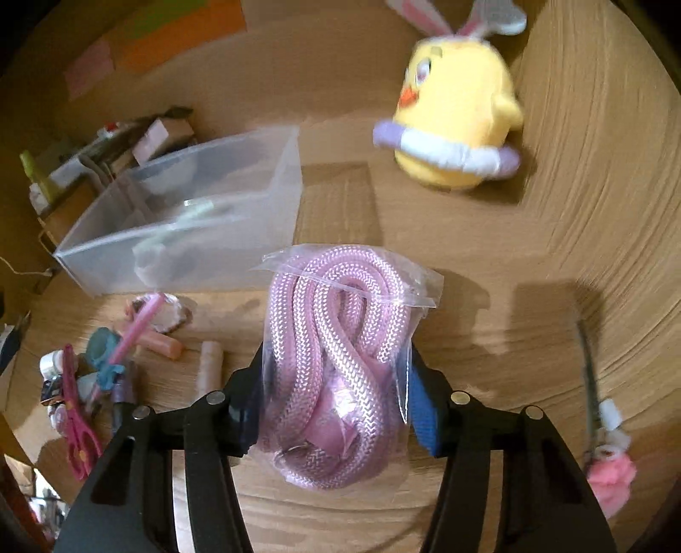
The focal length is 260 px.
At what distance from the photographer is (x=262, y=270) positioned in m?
0.183

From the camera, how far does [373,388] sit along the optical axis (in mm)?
90

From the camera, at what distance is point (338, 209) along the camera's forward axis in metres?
0.257

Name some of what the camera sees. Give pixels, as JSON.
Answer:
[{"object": "bagged rope", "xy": [340, 361]}]

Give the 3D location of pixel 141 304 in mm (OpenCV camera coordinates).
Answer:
(-182, 20, 197)

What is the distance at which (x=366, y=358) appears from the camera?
10.0cm

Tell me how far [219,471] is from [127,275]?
8.68 inches

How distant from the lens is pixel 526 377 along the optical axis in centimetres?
13.1

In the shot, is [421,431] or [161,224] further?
[161,224]

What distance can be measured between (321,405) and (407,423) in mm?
35

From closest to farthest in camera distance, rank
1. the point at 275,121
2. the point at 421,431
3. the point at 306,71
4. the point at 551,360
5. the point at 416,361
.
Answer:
the point at 421,431 < the point at 416,361 < the point at 551,360 < the point at 306,71 < the point at 275,121

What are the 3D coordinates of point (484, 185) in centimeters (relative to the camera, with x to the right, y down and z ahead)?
(18.7, -12.2, 27.3)

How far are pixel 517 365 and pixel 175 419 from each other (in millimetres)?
188

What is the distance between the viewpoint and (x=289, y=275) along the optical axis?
115mm

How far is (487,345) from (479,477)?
0.128 metres

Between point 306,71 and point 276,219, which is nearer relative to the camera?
point 276,219

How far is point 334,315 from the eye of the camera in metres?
0.107

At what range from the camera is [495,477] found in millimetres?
96
